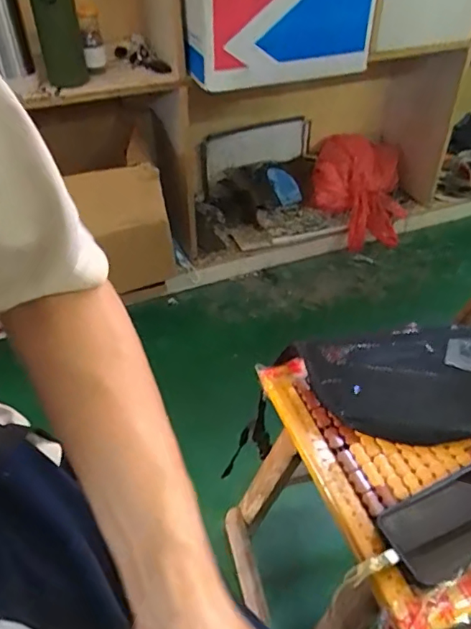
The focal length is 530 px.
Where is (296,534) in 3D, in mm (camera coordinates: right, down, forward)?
(117, 419, 1014)

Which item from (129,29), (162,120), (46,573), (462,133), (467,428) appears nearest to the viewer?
(46,573)

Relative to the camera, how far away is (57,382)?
336 millimetres

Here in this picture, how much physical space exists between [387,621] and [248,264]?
44.88 inches

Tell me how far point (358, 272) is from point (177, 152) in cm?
64.2

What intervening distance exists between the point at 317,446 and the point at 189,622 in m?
0.39

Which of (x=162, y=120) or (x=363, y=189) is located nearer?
(x=162, y=120)

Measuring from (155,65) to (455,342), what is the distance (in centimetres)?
92.1

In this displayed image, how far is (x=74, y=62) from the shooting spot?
1.09m

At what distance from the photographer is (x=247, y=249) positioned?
1551 millimetres

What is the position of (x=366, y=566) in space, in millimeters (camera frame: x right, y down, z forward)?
(129, 247, 521)

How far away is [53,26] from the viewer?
1.05 m

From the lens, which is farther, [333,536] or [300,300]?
[300,300]

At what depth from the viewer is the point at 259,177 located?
5.398 ft

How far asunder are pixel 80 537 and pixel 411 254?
1494 millimetres

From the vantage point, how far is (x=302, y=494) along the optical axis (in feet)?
3.34

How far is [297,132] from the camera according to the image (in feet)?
5.34

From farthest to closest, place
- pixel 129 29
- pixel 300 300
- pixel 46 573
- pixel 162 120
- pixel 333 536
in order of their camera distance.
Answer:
pixel 300 300 > pixel 162 120 > pixel 129 29 > pixel 333 536 > pixel 46 573

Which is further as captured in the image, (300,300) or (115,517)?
(300,300)

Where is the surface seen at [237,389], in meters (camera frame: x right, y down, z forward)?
(0.004, 0.180, 1.261)

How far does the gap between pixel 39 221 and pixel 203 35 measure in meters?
0.87

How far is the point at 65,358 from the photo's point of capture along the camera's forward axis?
336 mm

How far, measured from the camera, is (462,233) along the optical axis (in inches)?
64.04
